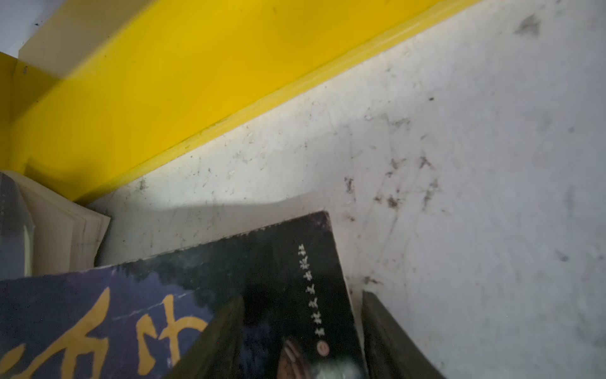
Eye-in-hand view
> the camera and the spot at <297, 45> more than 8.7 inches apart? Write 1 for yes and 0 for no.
0
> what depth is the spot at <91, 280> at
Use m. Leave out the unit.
0.123
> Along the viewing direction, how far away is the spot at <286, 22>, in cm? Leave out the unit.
11.8
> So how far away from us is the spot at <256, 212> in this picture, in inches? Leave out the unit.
4.9
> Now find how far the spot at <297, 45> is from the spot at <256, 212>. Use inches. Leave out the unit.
3.5
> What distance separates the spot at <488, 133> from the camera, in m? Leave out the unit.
0.089
